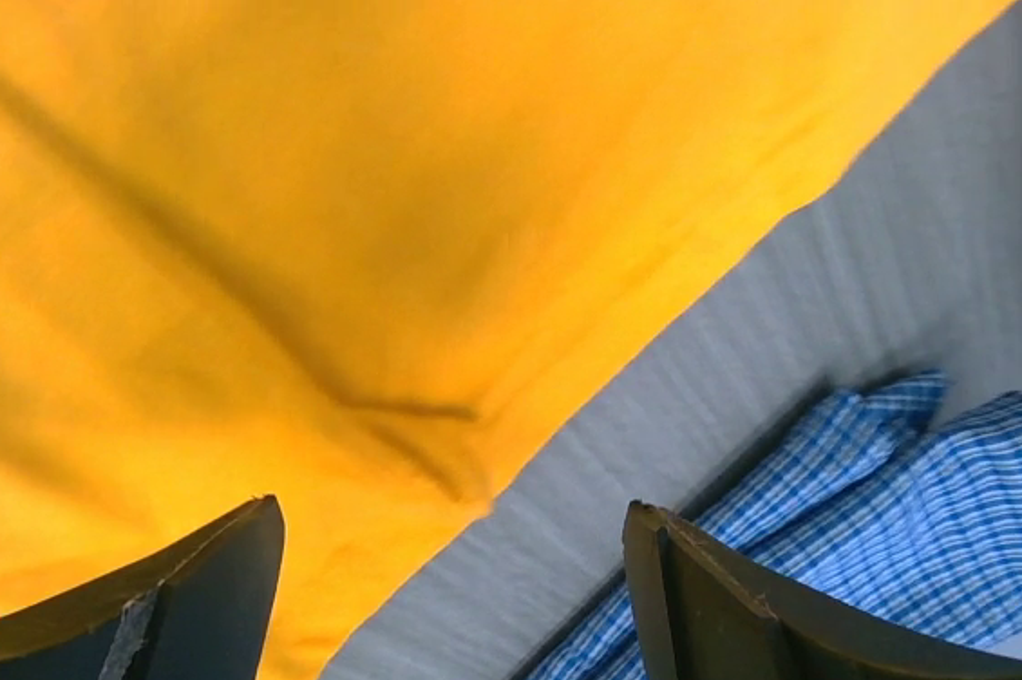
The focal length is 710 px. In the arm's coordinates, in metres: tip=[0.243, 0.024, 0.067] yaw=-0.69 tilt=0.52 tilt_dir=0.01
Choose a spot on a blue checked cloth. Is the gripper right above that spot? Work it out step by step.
Blue checked cloth: at (912, 523)
Spot straight below the gripper: (380, 405)
Error right in the image ≈ 0.188 m
Error up in the image ≈ -0.071 m
Image right, in the arm's axes = (cos(yaw), sin(yaw)) = (cos(-0.69), sin(-0.69)) = (0.771, -0.637)
Image up, in the arm's axes = (-sin(yaw), cos(yaw)) = (0.637, 0.771)
Move = error right × image right + error up × image up = 0.188 × (0.771, -0.637) + (-0.071) × (0.637, 0.771) = (0.100, -0.174) m
Target = tip + move = (0.243, 0.024) + (0.100, -0.174) = (0.343, -0.150) m
Distance to move = √(0.100² + (-0.174)²) = 0.201 m
Lined up (within 0.02 m)? 0.201 ≥ 0.02, so no
